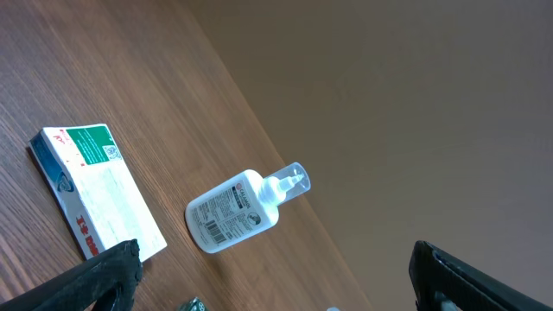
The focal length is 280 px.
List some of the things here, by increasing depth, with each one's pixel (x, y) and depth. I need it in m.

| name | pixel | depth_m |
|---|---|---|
| white cardboard box | [99, 198] | 0.208 |
| white plastic bottle | [244, 206] | 0.276 |

